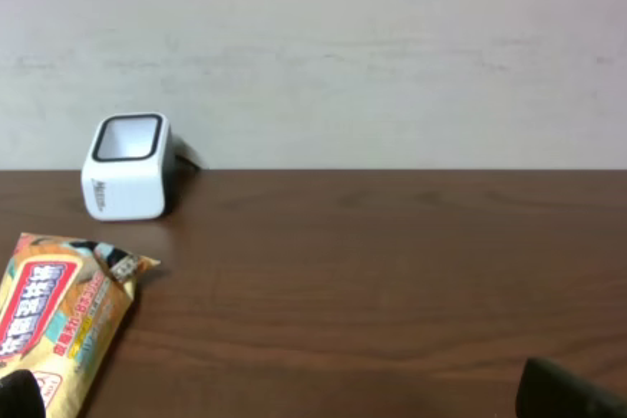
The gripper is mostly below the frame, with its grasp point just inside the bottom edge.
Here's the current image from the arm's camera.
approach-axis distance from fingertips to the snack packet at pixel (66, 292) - 8.3 inches
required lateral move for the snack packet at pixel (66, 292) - left
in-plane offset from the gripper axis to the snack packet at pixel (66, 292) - left by 5.7 inches, down by 3.9 inches
